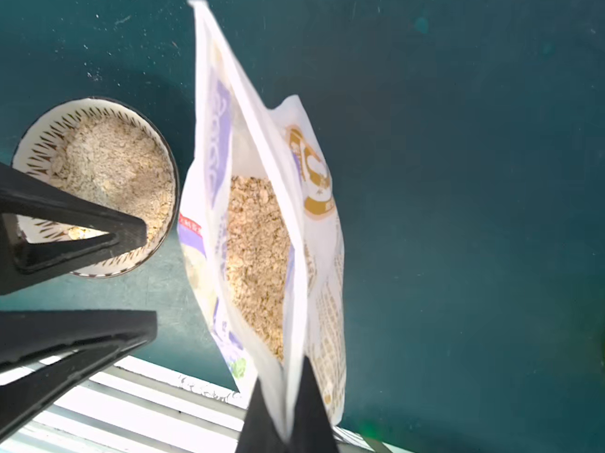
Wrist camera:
In which direction and by how much should the end effector translate sideways to align with the bowl @ <40, 144>? Tell me briefly. -> Measured left/right from the fingertips, the bowl @ <40, 144> sits 0.164 m to the left.
Depth of the bowl @ <40, 144> from the viewer? Tell me briefly. -> In this image, the depth of the bowl @ <40, 144> is roughly 0.219 m.
